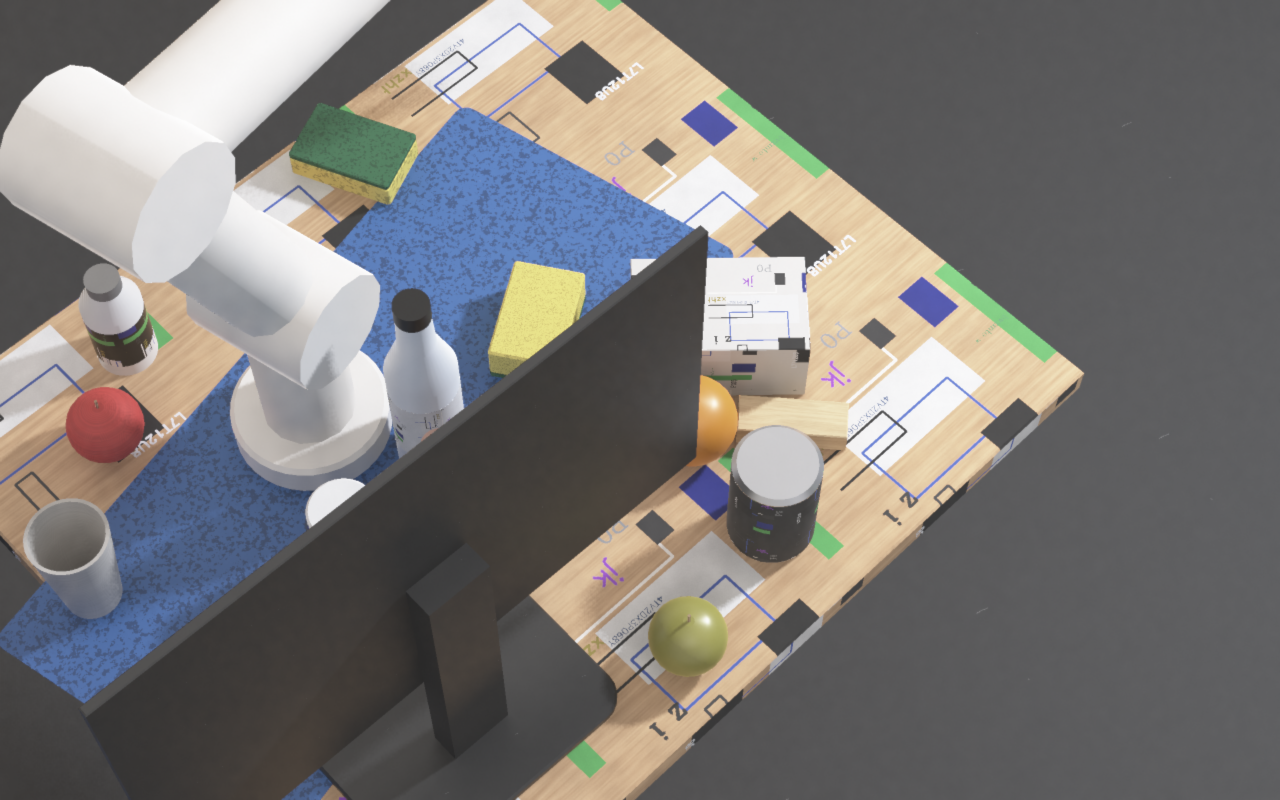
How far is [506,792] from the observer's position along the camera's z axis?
1.74m

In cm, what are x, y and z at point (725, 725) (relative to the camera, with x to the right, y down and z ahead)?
(10.3, 39.3, 269.3)

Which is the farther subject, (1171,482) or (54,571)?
(1171,482)

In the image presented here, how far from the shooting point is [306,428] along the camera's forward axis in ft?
6.07

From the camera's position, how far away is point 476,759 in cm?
175.7

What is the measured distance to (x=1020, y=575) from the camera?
2.80m

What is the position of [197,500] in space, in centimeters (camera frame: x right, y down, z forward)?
(-37.3, 8.5, 188.2)

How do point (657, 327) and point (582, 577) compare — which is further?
point (582, 577)

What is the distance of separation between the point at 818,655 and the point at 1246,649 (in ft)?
1.73

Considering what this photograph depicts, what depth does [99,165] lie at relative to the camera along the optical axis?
4.575 feet

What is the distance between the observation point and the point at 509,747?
176.2cm

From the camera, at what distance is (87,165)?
139.7cm

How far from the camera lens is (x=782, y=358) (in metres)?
1.88

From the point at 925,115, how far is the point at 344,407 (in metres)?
1.51

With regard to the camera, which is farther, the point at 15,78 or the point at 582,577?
the point at 15,78

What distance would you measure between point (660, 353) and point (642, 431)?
9.4cm

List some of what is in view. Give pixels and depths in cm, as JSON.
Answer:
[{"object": "sponge", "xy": [533, 313], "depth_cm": 193.1}, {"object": "bottle", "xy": [419, 372], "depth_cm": 175.5}]

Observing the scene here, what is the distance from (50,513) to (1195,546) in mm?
1572
